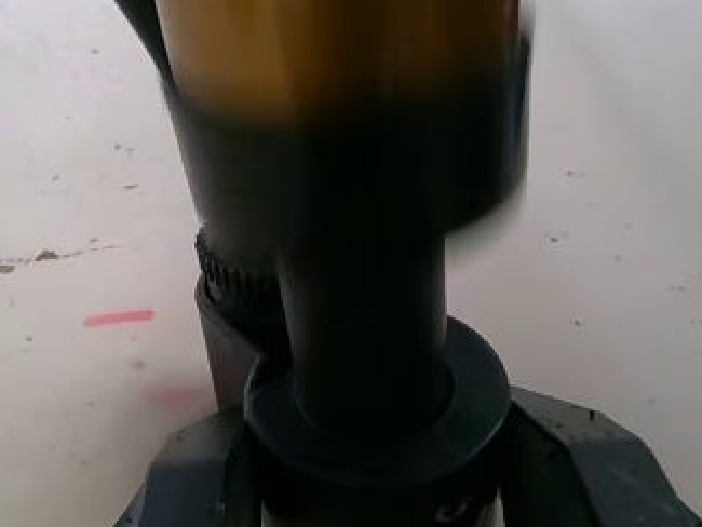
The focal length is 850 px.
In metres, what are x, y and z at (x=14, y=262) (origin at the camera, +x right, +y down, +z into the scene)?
(-0.060, 0.000, 0.148)

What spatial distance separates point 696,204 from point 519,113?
0.332 ft

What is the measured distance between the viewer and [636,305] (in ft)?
0.451

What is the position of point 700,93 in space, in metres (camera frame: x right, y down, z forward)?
(0.075, -0.036, 0.189)

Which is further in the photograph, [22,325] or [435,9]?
[22,325]

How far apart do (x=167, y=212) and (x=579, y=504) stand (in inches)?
4.24

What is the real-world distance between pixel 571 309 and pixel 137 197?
3.28 inches

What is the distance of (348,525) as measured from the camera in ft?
0.273

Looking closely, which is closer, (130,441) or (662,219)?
(130,441)

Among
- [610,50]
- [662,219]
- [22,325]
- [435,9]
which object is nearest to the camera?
[435,9]

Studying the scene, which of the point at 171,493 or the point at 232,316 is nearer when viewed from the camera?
the point at 171,493

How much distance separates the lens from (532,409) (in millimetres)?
86

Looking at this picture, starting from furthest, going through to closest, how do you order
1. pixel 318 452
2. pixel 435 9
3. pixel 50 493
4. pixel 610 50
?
pixel 610 50, pixel 50 493, pixel 318 452, pixel 435 9

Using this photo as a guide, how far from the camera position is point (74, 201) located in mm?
163

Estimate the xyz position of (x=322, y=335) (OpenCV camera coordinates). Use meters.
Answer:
(-0.003, 0.007, 0.078)

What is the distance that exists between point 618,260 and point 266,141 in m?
0.098

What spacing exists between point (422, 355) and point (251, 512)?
22mm

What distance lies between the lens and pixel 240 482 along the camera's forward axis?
0.079 metres

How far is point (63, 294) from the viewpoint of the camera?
0.460 feet

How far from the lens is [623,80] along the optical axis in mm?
194

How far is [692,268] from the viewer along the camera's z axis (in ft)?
0.473

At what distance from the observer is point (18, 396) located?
0.401 ft
